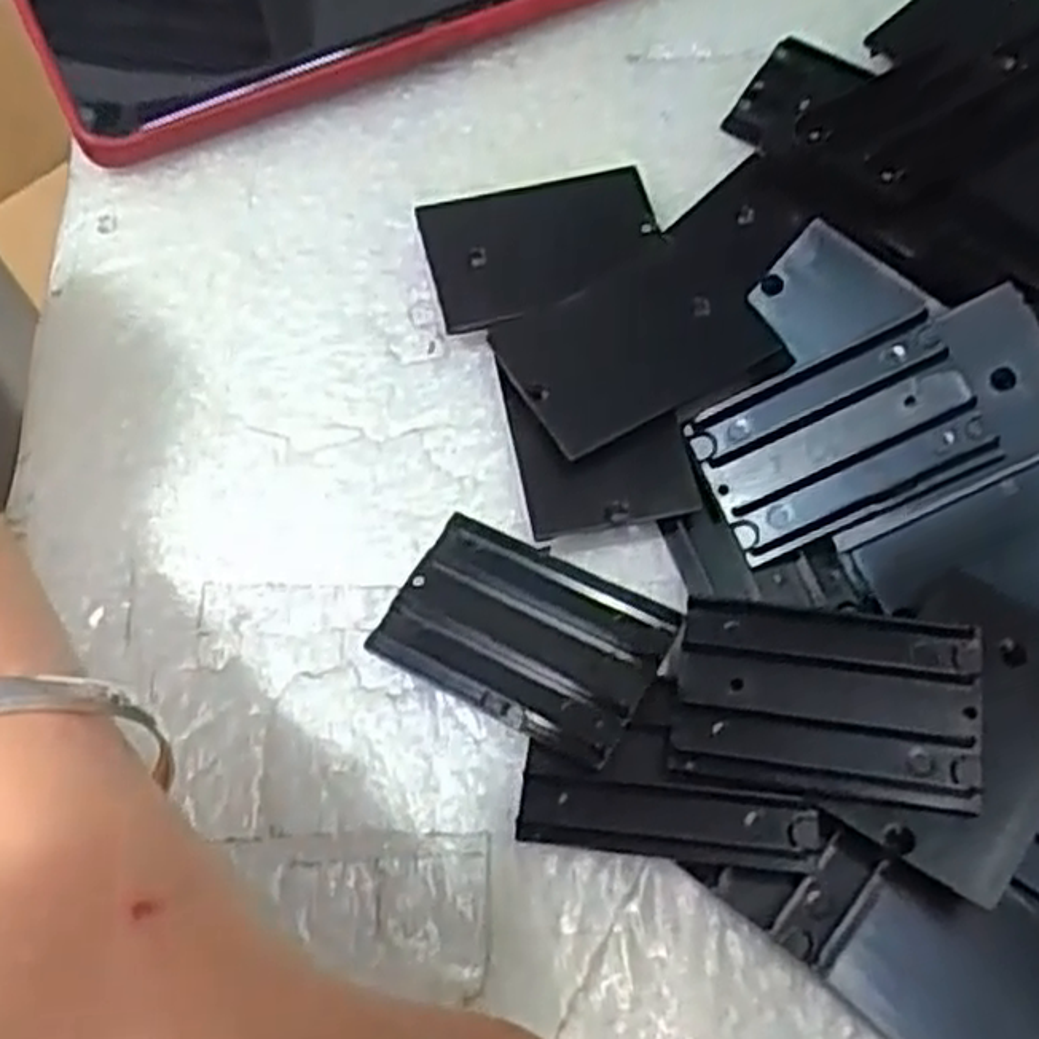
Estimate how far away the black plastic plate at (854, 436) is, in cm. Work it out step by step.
Edges: (721, 515), (948, 333)
Actual size ≈ 6.0 cm
Size in the image = √((948 − 721)² + (515 − 333)²) = 291 px
Focal length ≈ 1110 px
Depth = focal length × actual size ÷ size in the image = 1110 × 6.0 ÷ 291 = 22.9 cm
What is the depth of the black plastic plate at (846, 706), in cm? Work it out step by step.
Edges: (677, 688), (983, 721)
Actual size ≈ 5.7 cm
Size in the image = √((983 − 677)² + (721 − 688)²) = 308 px
Depth = focal length × actual size ÷ size in the image = 1110 × 5.7 ÷ 308 = 20.5 cm
